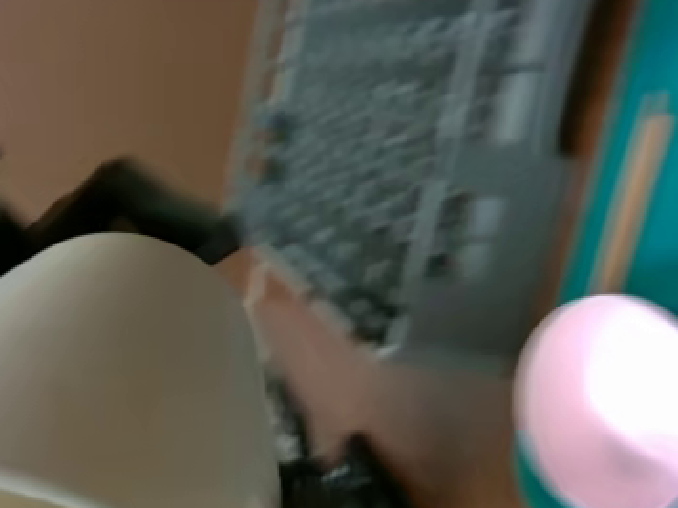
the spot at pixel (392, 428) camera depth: 0.61 meters
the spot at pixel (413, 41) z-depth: 0.59 meters
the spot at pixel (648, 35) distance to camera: 0.40 meters
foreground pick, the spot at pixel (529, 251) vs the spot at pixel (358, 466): the spot at pixel (529, 251)
